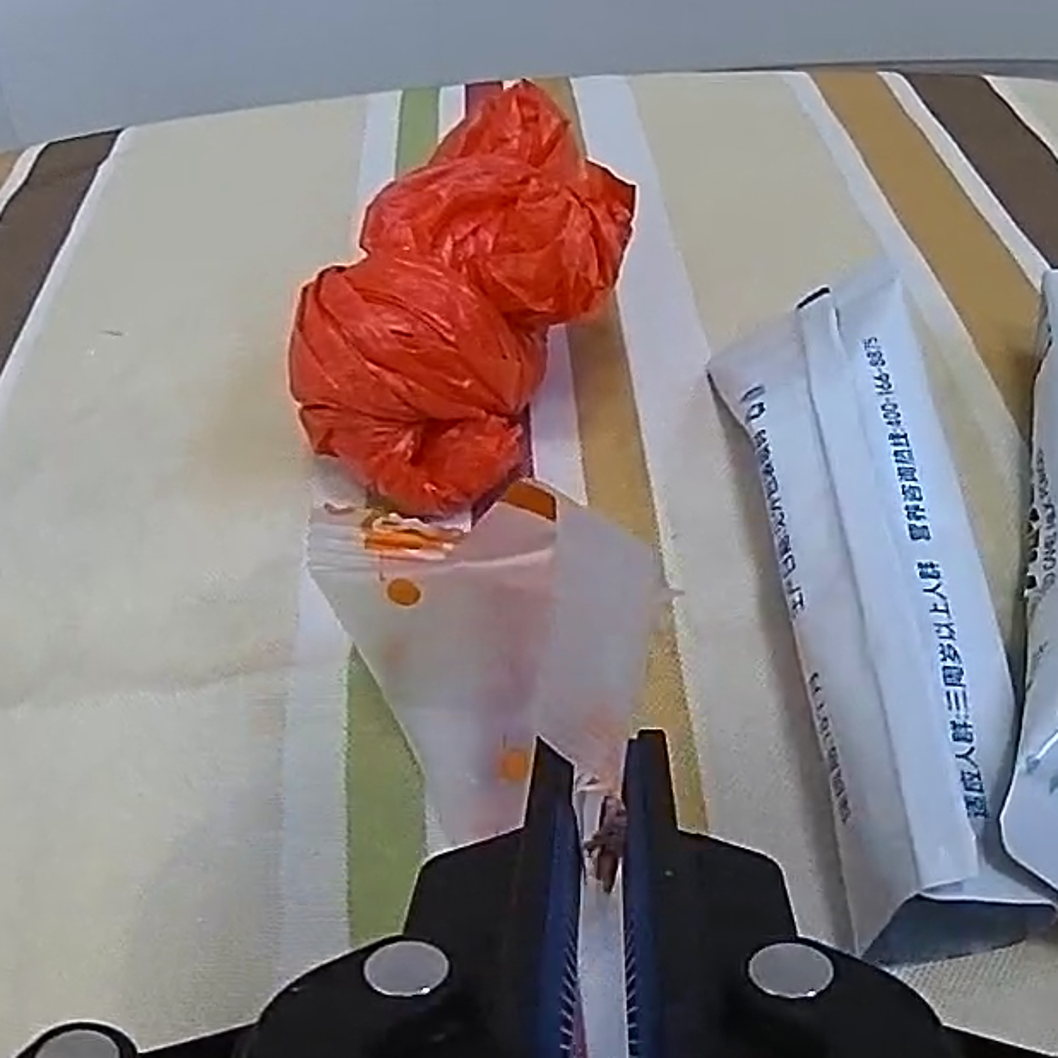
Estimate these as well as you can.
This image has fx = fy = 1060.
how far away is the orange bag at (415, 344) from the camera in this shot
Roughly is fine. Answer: Approx. 172 millimetres
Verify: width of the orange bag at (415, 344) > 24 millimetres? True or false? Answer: True
